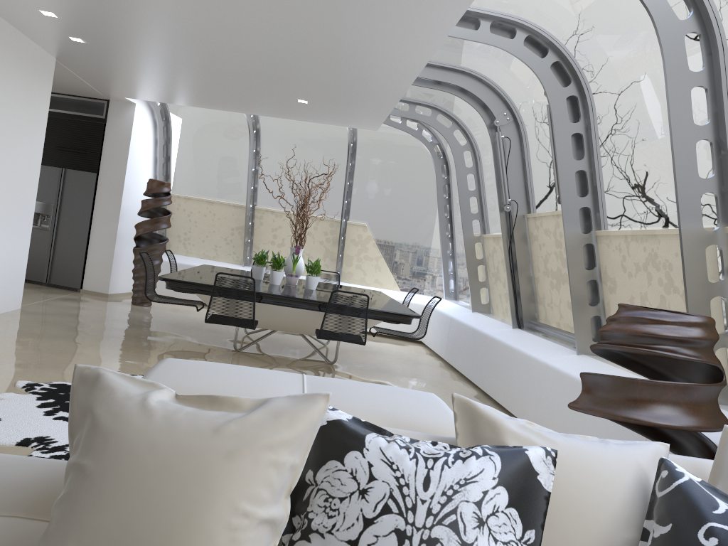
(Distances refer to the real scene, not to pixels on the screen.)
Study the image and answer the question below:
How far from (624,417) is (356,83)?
4.49 meters

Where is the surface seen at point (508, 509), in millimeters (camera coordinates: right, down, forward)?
(293, 480, 1279)

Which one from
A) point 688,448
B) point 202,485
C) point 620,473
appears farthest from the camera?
point 688,448

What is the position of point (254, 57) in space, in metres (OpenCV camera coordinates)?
(-1.02, -2.01, 5.86)

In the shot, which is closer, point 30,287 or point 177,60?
point 177,60

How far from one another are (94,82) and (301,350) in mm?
4459

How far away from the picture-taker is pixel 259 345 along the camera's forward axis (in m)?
7.35

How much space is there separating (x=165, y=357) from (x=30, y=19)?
3.34 m

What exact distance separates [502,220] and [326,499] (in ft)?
18.4

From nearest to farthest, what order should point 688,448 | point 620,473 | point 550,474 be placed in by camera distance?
1. point 550,474
2. point 620,473
3. point 688,448

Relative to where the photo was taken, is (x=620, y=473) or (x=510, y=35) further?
(x=510, y=35)

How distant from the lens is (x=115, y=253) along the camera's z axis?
939 centimetres

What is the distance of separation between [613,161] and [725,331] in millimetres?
1654

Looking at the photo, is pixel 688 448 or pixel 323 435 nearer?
pixel 323 435

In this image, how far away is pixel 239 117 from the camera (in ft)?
32.2

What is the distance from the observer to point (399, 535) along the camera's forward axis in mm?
1191

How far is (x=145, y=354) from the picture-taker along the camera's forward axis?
593 cm

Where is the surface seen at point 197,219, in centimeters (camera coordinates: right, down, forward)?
(-278, -89, 1051)

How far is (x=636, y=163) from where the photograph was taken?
4.45 metres

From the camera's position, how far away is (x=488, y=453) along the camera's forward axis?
1.36 m

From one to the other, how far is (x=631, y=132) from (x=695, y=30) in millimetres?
1041

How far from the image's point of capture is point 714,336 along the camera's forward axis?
2713mm

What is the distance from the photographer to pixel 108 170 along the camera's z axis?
936 cm
